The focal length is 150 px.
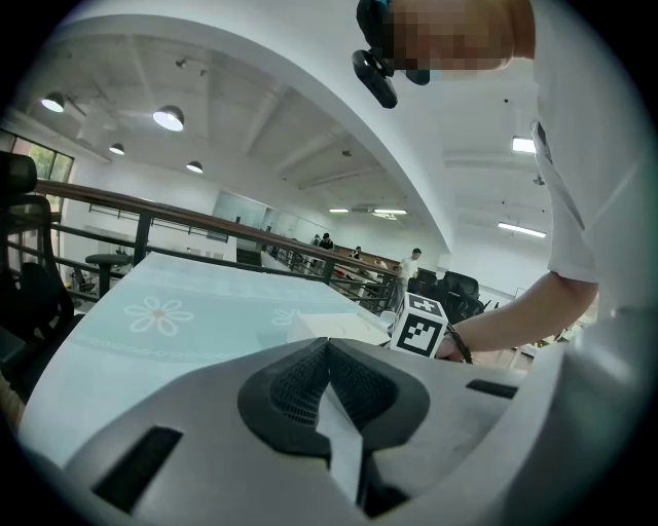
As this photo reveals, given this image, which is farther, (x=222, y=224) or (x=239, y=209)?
(x=239, y=209)

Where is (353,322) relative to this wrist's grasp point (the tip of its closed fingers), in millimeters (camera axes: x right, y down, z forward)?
(63, 118, 316)

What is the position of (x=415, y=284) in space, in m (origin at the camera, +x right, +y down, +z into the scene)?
(1.327, 0.330, 2.170)

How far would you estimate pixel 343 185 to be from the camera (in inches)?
207.13

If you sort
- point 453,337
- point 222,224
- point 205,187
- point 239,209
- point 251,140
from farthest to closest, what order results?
point 239,209 → point 205,187 → point 251,140 → point 222,224 → point 453,337

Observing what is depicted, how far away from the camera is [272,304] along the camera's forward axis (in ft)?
1.74

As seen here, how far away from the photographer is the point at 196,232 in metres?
4.90

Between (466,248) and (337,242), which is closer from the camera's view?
(466,248)

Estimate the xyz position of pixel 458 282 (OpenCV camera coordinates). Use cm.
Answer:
(110.6, 16.8, 109.9)

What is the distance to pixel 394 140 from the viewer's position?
4.543 ft

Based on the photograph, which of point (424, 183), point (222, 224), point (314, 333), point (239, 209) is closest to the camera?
point (314, 333)

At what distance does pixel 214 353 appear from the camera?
0.760 feet

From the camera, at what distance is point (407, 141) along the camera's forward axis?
1559 mm

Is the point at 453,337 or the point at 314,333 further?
the point at 314,333

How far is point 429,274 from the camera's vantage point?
2.08m

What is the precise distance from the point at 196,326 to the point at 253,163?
22.466 feet

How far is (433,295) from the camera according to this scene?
50.45 inches

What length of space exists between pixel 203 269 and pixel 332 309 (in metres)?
0.61

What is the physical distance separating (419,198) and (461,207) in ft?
9.70

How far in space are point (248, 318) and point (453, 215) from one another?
5.11 m

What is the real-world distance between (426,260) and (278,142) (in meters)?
6.05

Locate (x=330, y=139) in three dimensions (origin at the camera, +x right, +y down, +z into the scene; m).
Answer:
(0.052, -3.038, 3.236)

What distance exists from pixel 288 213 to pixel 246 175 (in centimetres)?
237.5

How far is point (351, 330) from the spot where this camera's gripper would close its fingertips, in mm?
294

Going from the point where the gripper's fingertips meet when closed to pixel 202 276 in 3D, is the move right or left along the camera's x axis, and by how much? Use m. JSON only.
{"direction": "left", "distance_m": 0.501}

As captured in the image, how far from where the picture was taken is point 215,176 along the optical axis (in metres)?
4.46

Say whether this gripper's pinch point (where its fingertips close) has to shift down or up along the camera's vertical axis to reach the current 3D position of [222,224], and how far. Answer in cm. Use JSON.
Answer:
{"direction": "up", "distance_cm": 26.3}
